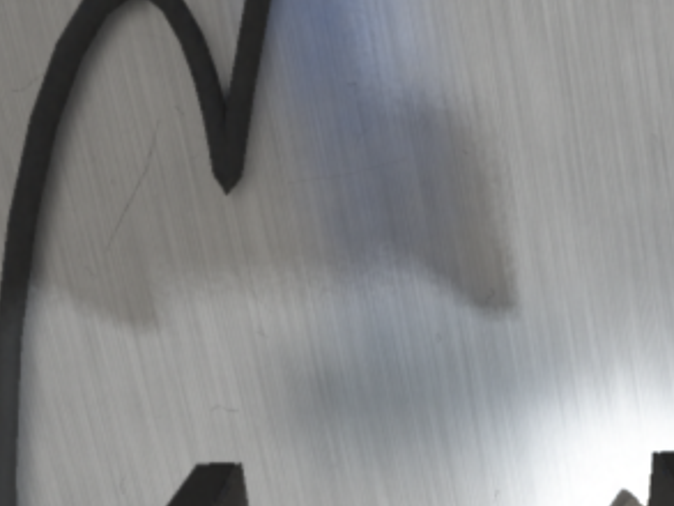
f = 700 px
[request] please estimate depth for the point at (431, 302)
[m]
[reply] about 0.203 m
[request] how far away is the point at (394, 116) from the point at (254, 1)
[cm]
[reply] about 4.7 cm
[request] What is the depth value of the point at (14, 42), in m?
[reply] about 0.218 m
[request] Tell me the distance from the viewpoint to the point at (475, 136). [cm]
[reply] about 20.1 cm
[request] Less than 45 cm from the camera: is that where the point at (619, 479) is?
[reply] yes
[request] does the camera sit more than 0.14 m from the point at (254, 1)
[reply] yes
